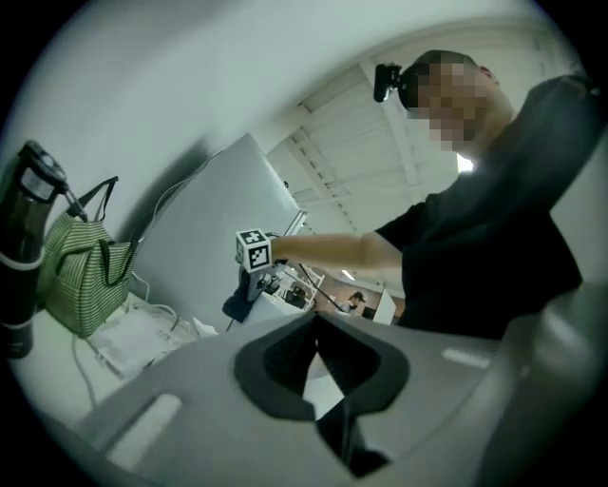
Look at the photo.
Relative to the camera, pixel <357, 195> sits at a depth of two hundred twelve centimetres.
Between pixel <294, 178> and pixel <387, 173>, the one that lies farther from the camera is pixel <294, 178>.
From the lens, pixel <192, 200> is about thirty-eight centimetres away.
Looking through the camera, pixel <338, 118> is about one hundred thirty-three centimetres away.
The range from the camera to pixel <287, 296> is two hundred sixty-eight centimetres.
The z-distance from the camera to pixel <349, 154> is one hundred sixty-nine centimetres.
